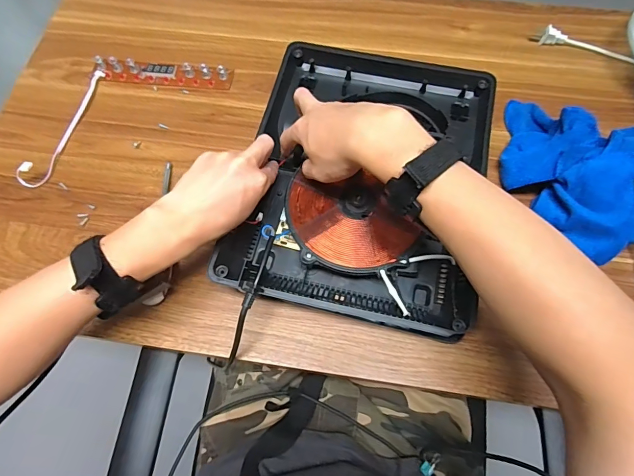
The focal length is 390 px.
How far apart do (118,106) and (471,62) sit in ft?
1.70

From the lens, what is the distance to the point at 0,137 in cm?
53.5

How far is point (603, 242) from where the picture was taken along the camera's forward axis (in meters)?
0.42

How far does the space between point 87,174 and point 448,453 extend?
0.60m

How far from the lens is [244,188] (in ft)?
1.22

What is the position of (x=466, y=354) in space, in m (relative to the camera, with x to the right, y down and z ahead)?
(0.161, 0.126, 0.424)

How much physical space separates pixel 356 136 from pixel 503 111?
0.34 meters

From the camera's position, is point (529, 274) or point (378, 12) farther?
point (378, 12)

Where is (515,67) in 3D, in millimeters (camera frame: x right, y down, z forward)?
(294, -252, 583)

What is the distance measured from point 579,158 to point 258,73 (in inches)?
17.06

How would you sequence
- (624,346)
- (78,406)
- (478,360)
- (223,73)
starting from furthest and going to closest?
(78,406), (223,73), (478,360), (624,346)

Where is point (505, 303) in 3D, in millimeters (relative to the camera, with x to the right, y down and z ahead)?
(126, 44, 264)

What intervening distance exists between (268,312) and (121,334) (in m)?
0.17

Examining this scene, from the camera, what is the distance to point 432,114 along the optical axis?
50.7 centimetres

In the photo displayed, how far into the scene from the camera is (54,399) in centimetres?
86.2

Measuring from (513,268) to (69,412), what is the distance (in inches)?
39.19

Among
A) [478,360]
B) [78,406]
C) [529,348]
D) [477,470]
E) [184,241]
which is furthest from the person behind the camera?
[78,406]

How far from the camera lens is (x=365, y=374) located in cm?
41.9

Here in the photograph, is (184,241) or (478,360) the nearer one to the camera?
(184,241)

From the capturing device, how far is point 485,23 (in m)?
0.62

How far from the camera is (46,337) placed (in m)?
0.31

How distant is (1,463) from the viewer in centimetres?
79.9

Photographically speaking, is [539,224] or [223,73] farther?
[223,73]
